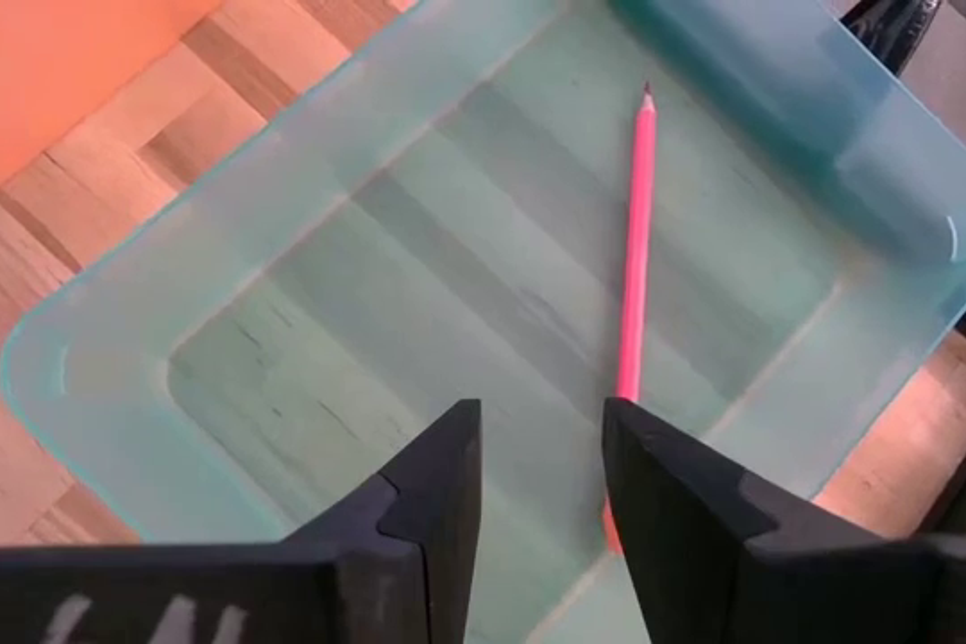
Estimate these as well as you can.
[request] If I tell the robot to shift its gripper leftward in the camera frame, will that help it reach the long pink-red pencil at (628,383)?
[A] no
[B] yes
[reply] [A]
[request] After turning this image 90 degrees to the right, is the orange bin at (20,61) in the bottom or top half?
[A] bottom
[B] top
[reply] [B]
